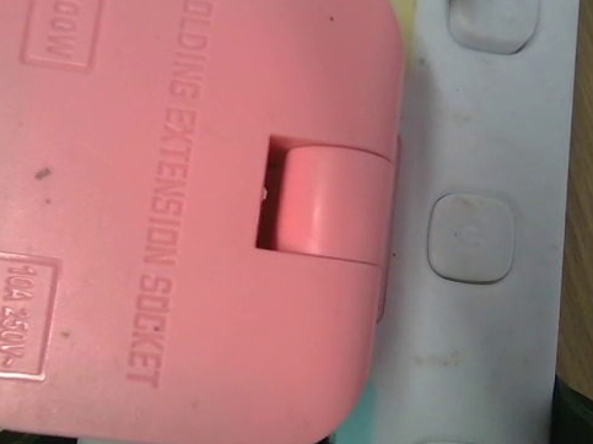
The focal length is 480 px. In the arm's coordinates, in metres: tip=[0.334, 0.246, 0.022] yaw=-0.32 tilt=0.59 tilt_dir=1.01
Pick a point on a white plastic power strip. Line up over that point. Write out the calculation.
White plastic power strip: pixel (454, 426)
Where the gripper would land: (313, 414)
Offset right in the picture ≈ 0.019 m
Offset up in the picture ≈ 0.002 m
Picture right, in the arm's axes = (cos(yaw), sin(yaw)) = (cos(-0.32), sin(-0.32)) = (0.949, -0.315)
Picture up, in the arm's axes = (-sin(yaw), cos(yaw)) = (0.315, 0.949)
Move = offset right × picture right + offset up × picture up = 0.019 × (0.949, -0.315) + 0.002 × (0.315, 0.949) = (0.019, -0.004) m
Target = tip + move = (0.334, 0.246) + (0.019, -0.004) = (0.353, 0.242) m
Distance to move = √(0.019² + (-0.004)²) = 0.019 m
Lined up before moving (within 0.02 m)? 0.019 < 0.02, so yes
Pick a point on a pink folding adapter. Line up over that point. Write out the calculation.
Pink folding adapter: pixel (152, 260)
Where the gripper would land: (313, 414)
Offset right in the picture ≈ -0.025 m
Offset up in the picture ≈ 0.028 m
Picture right, in the arm's axes = (cos(yaw), sin(yaw)) = (cos(-0.32), sin(-0.32)) = (0.949, -0.315)
Picture up, in the arm's axes = (-sin(yaw), cos(yaw)) = (0.315, 0.949)
Move = offset right × picture right + offset up × picture up = -0.025 × (0.949, -0.315) + 0.028 × (0.315, 0.949) = (-0.015, 0.034) m
Target = tip + move = (0.334, 0.246) + (-0.015, 0.034) = (0.319, 0.280) m
Distance to move = √((-0.015)² + 0.034²) = 0.037 m
Lined up before moving (within 0.02 m)? 0.037 ≥ 0.02, so no
